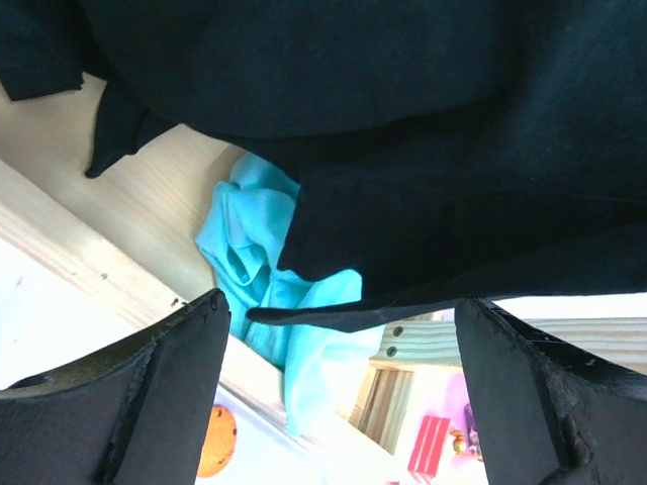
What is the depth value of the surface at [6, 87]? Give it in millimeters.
228
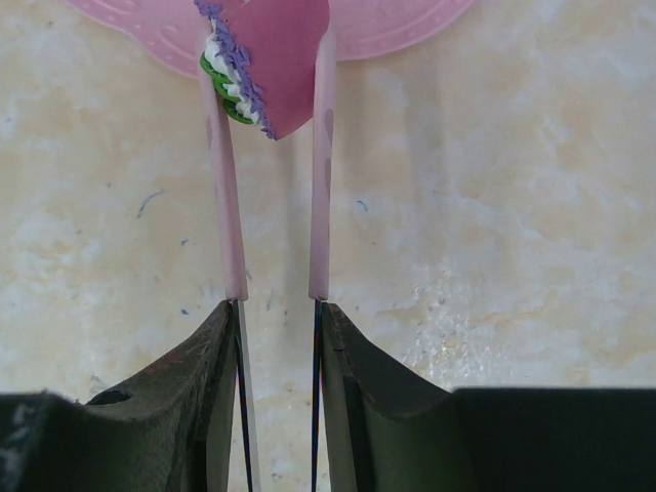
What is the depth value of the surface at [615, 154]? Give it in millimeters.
215
